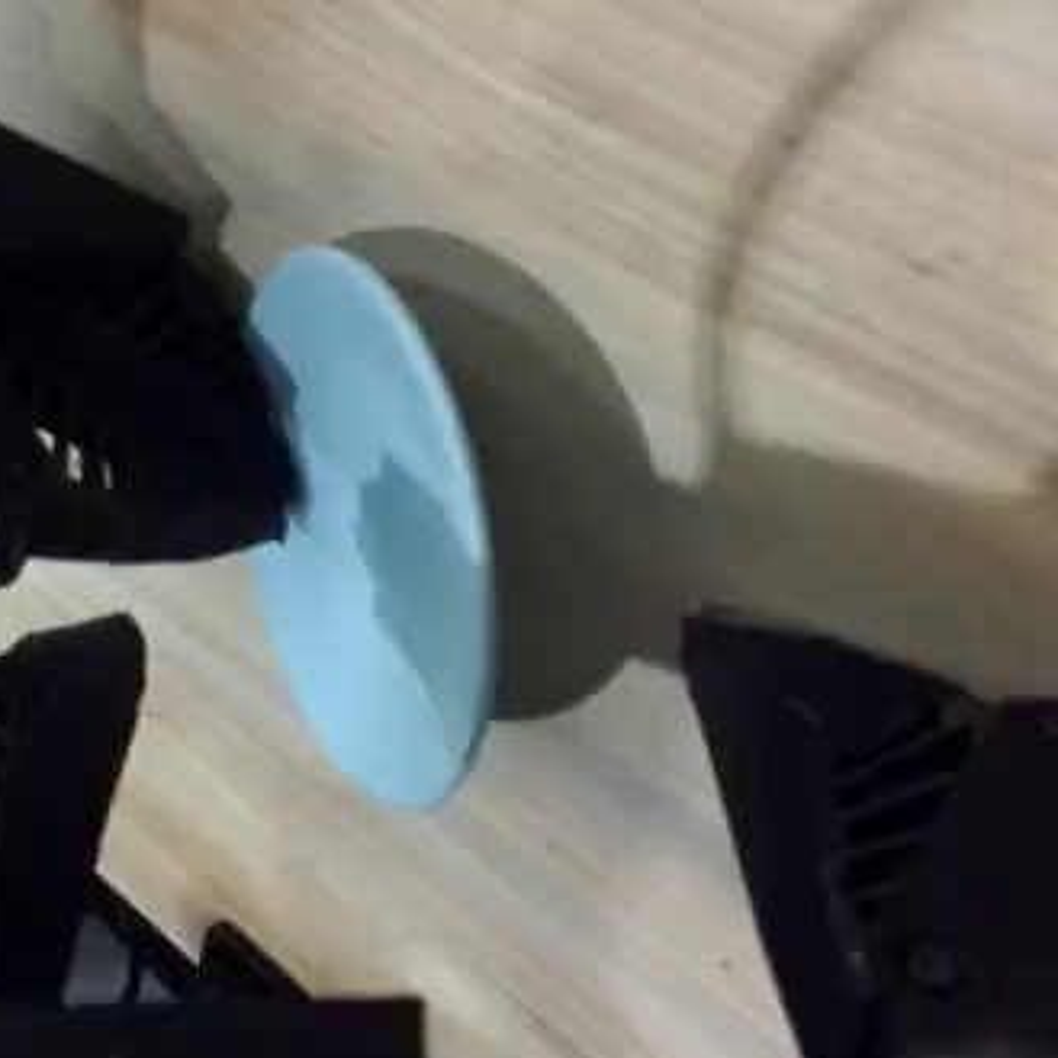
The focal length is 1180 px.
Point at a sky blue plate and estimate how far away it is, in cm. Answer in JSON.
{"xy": [374, 580], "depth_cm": 25.0}
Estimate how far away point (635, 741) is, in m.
0.250
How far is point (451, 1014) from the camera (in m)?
0.336
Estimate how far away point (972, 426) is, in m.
0.181
